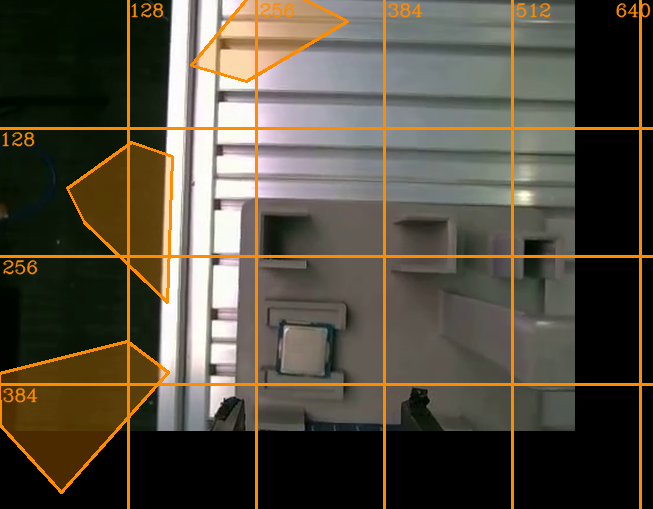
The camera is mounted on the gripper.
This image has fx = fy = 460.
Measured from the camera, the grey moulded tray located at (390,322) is 32.1 cm away.
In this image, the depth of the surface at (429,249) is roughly 31.5 cm.
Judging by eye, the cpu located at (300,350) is 30.8 cm from the camera.
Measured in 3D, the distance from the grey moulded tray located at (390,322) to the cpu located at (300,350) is 6.8 cm.
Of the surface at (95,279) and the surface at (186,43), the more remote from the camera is the surface at (95,279).
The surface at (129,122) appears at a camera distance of 123.9 cm.
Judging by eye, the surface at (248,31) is 34.8 cm from the camera.
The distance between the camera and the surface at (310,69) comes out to 34.4 cm.
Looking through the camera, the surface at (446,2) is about 34.6 cm away.
